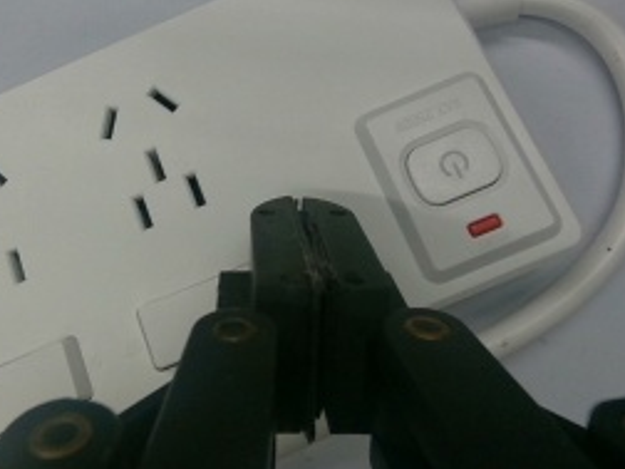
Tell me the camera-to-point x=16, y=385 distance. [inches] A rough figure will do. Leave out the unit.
4

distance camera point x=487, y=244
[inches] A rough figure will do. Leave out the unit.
4

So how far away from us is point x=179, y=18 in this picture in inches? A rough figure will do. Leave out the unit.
5

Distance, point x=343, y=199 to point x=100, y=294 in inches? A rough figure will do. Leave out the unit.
2

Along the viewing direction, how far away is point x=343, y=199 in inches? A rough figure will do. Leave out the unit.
5

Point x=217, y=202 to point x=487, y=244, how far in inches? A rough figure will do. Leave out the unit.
2

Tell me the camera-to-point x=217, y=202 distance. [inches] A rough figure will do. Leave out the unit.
5

